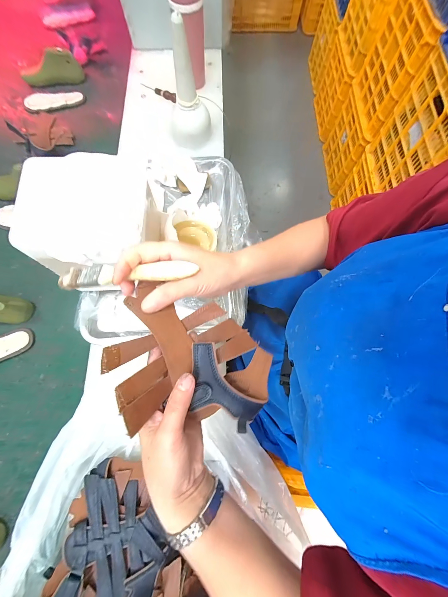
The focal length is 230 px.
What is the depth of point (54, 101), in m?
0.62
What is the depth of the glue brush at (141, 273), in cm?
23.2
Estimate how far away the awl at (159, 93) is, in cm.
58.2
